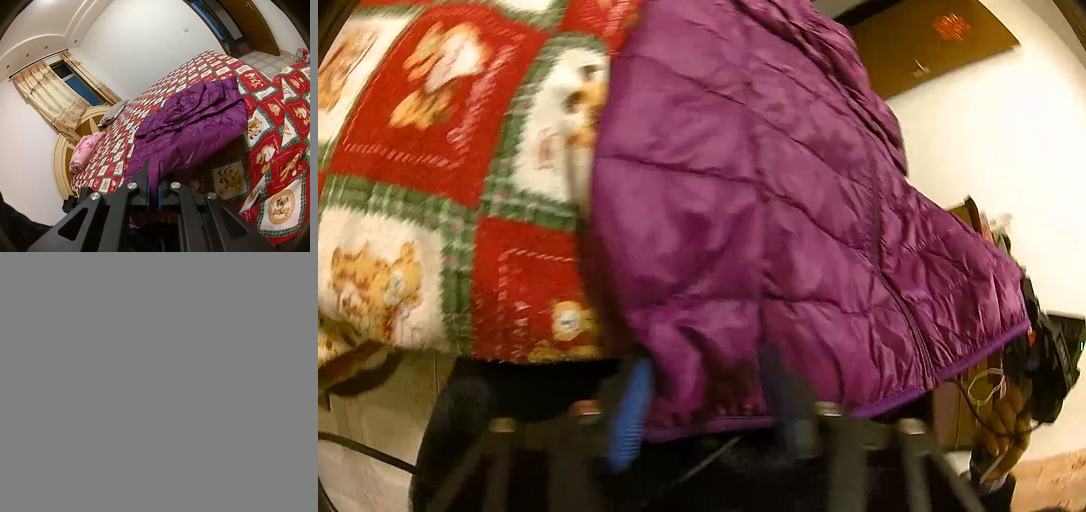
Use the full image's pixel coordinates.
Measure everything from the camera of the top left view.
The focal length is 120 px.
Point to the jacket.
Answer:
(193, 124)

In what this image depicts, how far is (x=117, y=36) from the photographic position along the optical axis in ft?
5.732

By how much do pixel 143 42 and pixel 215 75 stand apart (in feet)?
6.241

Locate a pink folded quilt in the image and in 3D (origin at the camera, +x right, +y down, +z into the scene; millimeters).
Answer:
(85, 151), at (-708, 210, 1114)

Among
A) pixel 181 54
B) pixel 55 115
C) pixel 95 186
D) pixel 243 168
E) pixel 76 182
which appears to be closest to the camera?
pixel 243 168

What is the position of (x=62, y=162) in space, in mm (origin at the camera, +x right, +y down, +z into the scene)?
(-1167, 393, 1190)

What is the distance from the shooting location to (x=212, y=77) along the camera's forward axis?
0.537m

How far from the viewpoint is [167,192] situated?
0.081 meters

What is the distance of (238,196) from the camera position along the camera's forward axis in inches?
6.17

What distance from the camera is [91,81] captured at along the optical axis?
2.033 m

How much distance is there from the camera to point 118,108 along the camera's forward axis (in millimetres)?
1781

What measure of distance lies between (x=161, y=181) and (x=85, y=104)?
2185mm

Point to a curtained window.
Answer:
(58, 93)

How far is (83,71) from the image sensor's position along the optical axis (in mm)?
1950

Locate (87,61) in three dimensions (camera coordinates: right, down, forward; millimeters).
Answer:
(-1538, -1679, 2168)

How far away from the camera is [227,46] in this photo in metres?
1.696

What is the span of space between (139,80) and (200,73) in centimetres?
178.3

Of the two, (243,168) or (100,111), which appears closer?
(243,168)

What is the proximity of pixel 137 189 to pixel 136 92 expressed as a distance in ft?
8.306

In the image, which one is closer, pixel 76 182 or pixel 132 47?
pixel 76 182

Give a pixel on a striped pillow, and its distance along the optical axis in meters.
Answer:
[114,112], 1.733 meters

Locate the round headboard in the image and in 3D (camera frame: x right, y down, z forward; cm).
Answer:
[64,155], at (-117.2, 31.4, 124.8)

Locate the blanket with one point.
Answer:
(271, 147)
